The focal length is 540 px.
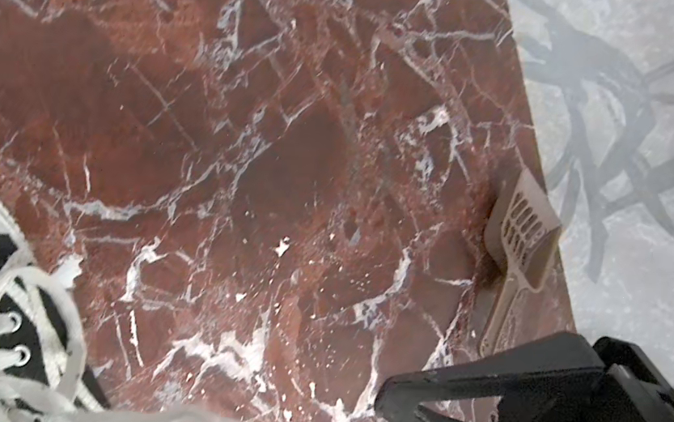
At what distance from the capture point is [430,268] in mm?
519

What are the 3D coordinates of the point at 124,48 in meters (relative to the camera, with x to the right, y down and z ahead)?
(-0.134, -0.095, 0.328)

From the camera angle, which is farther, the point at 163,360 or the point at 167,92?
the point at 167,92

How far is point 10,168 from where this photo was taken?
0.27 meters

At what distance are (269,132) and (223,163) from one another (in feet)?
0.16

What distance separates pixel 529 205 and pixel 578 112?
0.557 feet

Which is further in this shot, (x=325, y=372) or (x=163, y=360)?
(x=325, y=372)

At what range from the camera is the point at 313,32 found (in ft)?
1.47

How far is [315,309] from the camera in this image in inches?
16.27

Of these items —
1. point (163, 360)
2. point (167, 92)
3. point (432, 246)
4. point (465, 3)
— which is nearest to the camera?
point (163, 360)

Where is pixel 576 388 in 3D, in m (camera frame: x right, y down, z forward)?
(0.084, 0.060, 0.213)

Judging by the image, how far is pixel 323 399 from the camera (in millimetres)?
407

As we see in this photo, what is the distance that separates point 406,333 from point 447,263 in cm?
8.6

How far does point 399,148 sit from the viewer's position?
50.8cm

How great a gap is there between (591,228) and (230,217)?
54.0 centimetres

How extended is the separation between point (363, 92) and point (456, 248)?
0.17m

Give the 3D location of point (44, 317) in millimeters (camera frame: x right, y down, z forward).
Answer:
(-137, 47, 235)

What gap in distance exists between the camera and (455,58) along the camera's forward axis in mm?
591

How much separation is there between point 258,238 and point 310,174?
0.07 meters

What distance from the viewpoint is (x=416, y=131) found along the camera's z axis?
527mm

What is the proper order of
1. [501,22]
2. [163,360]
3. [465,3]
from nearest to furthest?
[163,360] → [465,3] → [501,22]

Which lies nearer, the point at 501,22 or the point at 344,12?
the point at 344,12

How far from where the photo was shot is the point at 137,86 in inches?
13.06
